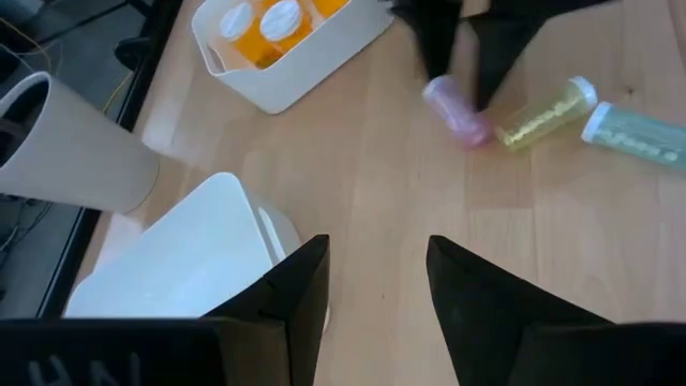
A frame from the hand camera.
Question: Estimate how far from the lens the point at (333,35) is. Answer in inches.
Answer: 13.3in

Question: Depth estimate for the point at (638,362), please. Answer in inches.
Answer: 1.5in

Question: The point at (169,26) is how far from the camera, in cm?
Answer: 58.8cm

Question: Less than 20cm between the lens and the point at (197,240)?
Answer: no

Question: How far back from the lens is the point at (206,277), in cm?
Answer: 34.0cm

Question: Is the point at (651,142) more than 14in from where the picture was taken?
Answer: no

